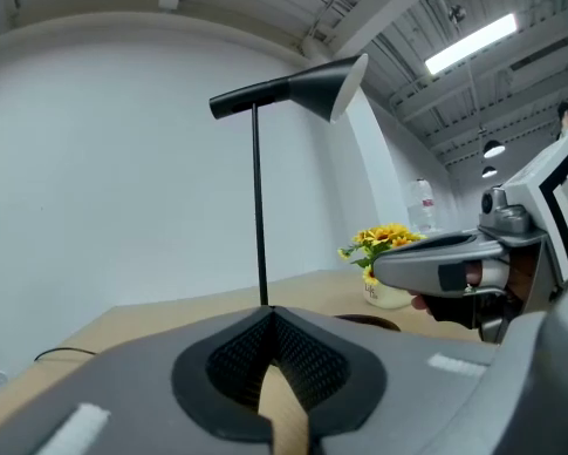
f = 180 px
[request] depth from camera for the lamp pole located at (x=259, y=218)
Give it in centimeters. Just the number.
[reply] 26.1
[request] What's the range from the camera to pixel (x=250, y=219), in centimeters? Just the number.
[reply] 83.7
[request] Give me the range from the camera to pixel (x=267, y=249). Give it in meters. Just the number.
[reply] 0.857
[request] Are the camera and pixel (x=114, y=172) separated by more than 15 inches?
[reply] Yes
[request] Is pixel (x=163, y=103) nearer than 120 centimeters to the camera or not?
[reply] Yes
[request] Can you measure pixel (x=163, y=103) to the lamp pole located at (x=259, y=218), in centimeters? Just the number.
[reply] 97.1
